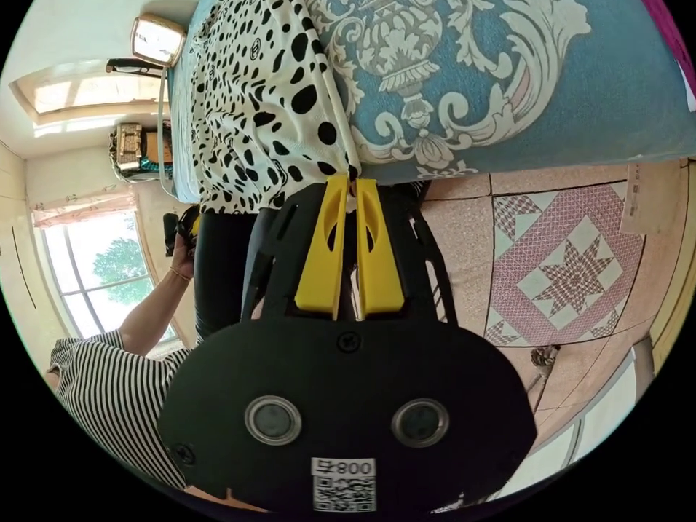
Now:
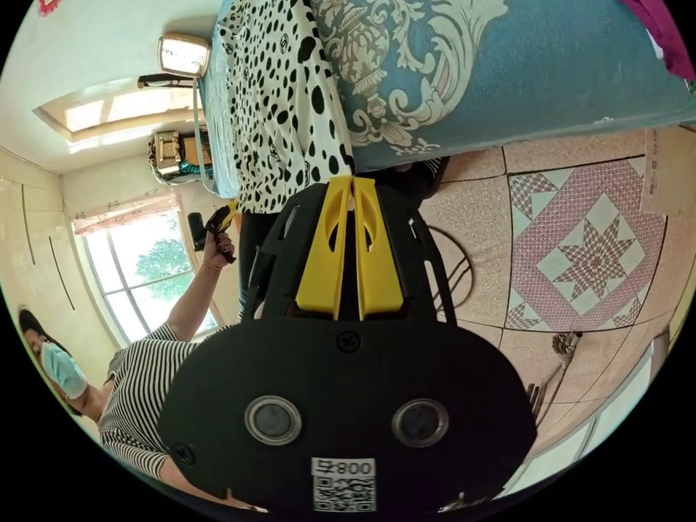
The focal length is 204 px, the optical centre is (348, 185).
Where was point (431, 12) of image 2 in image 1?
[503, 6]
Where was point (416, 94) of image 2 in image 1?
[482, 102]
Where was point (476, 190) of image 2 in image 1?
[459, 210]
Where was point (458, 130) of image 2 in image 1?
[515, 156]
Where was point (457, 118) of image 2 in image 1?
[522, 142]
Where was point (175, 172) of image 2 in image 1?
[134, 168]
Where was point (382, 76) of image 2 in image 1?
[431, 71]
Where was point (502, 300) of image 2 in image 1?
[480, 318]
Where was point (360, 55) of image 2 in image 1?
[392, 40]
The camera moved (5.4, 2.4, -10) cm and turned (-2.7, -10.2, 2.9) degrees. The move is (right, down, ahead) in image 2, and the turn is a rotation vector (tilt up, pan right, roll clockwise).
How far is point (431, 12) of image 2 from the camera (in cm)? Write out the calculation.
Match in image 1: (503, 6)
Lens distortion: too large to triangulate
Depth ≈ 17.3 cm
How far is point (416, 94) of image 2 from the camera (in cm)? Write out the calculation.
Match in image 1: (482, 102)
Lens distortion: too large to triangulate
Depth ≈ 22.2 cm
